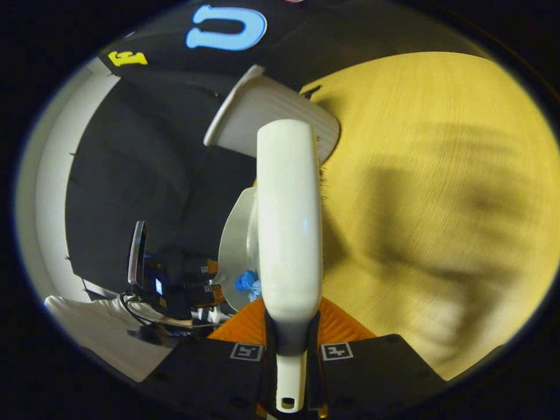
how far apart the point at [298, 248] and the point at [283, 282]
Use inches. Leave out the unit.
0.9

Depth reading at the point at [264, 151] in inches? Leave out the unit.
4.1

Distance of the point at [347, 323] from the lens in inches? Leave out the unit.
3.4

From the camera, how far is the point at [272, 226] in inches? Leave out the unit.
3.9

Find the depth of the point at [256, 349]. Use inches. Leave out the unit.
2.4

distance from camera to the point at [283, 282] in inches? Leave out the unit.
3.8

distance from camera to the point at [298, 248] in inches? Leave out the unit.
3.8

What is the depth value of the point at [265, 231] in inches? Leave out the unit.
4.0

